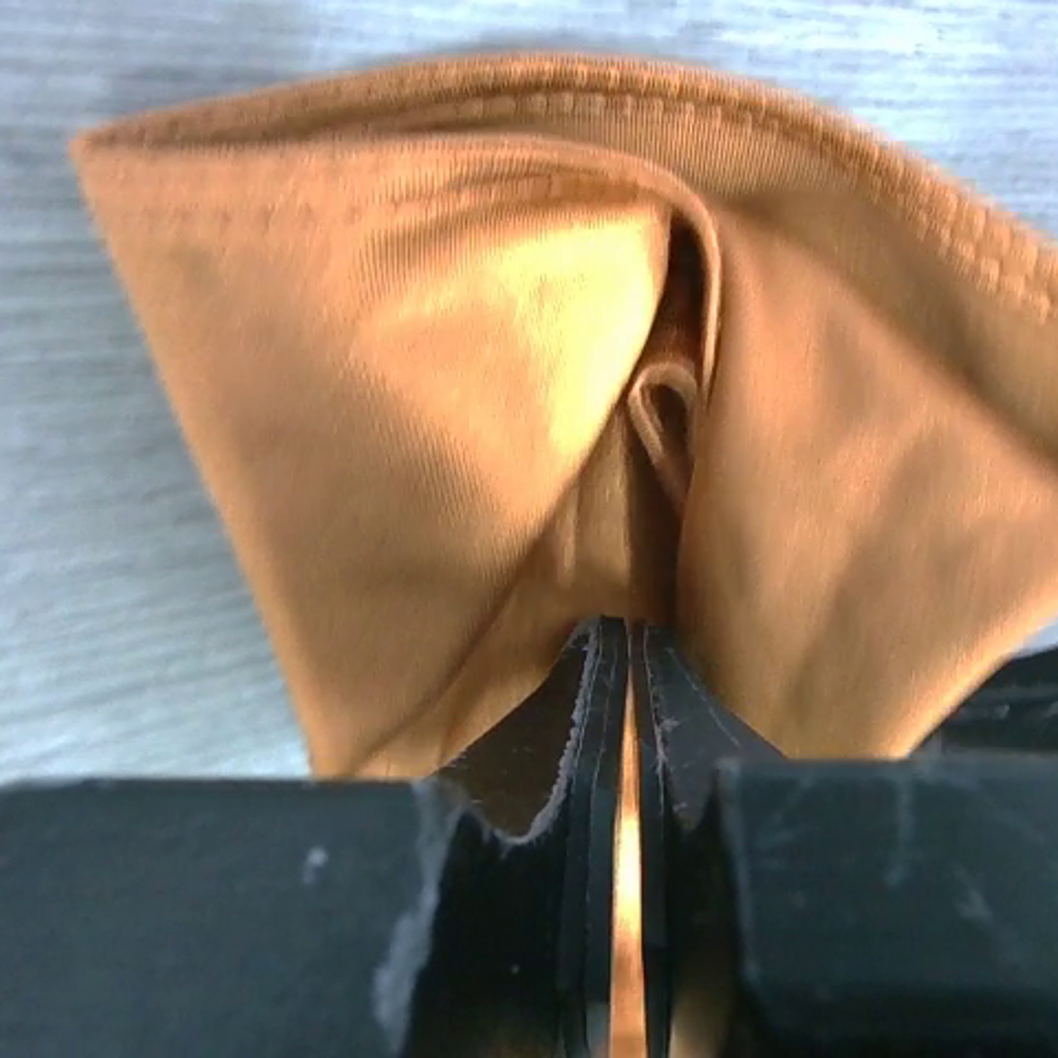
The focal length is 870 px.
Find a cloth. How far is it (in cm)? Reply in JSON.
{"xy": [536, 342], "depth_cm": 11.4}
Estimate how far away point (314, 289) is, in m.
0.100
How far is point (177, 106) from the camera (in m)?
0.095
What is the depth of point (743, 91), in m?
0.115
